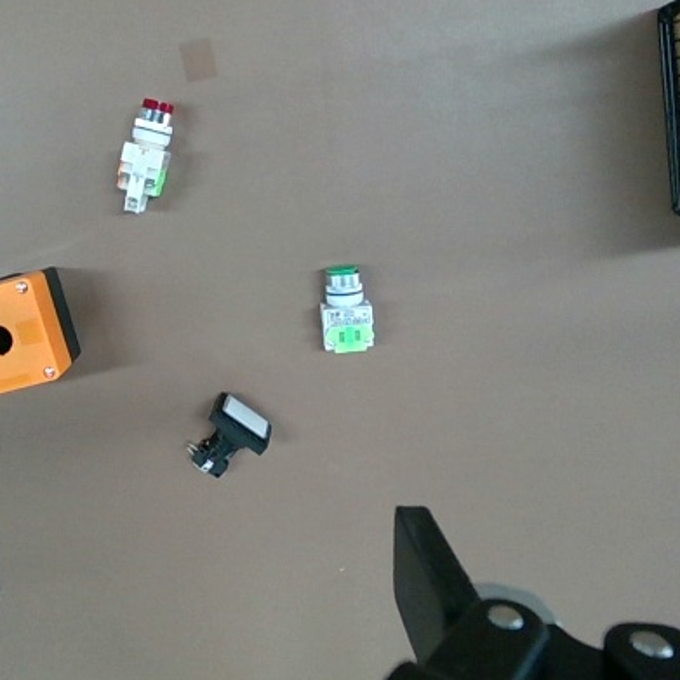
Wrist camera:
Input: Along the approach vector, what's the offset from the TCP to the orange box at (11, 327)? (in millimetres) Just the number.
Output: 306
Input: Which side of the fingers is the orange box on, and how far over? (in millimetres) Just the number. Use signs: + is right.
Output: -151
